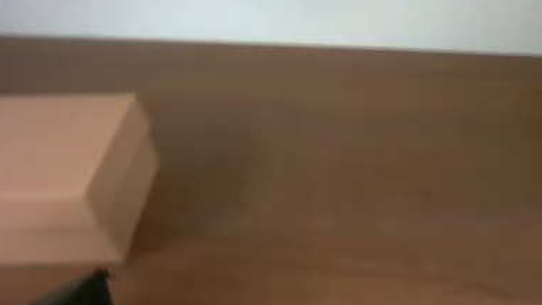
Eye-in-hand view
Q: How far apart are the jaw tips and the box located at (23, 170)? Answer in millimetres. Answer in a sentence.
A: Measured from the fingertips, the box is 384 millimetres away.
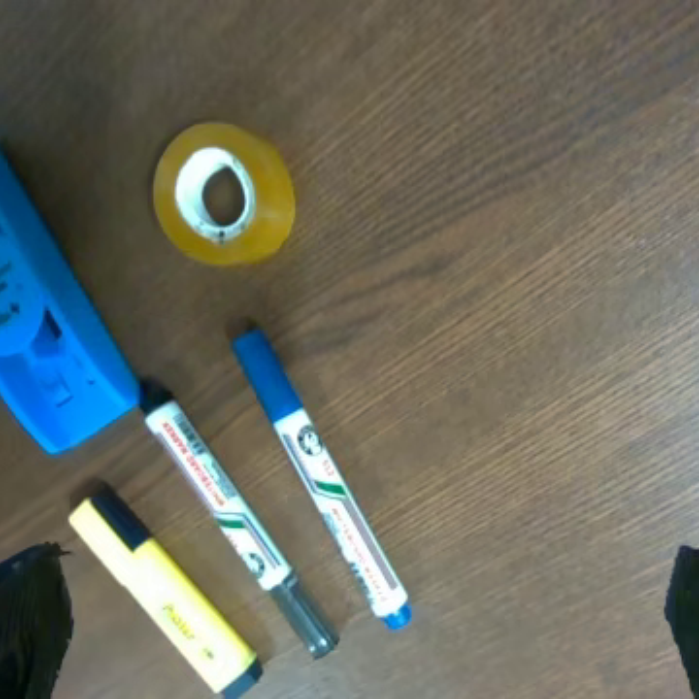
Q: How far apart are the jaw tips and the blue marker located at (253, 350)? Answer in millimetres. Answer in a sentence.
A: Measured from the fingertips, the blue marker located at (253, 350) is 180 millimetres away.
